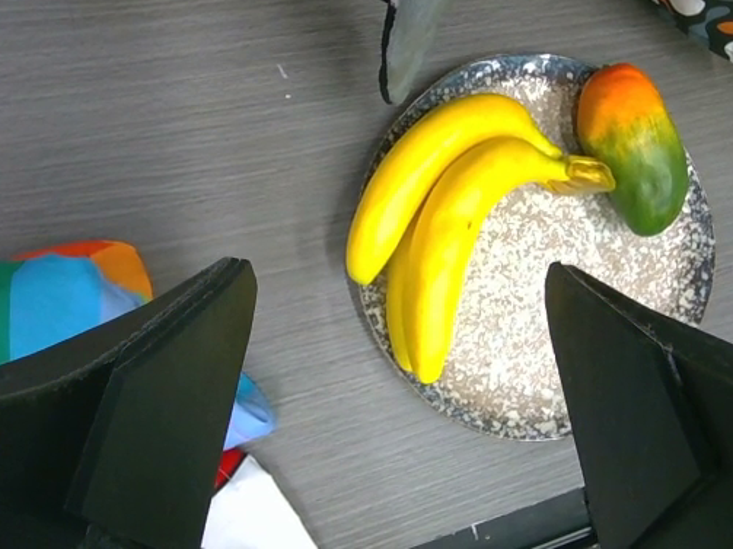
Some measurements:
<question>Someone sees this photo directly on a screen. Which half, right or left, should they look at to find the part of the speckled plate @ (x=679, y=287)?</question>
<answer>right</answer>
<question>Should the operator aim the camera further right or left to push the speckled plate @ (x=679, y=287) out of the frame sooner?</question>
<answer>left</answer>
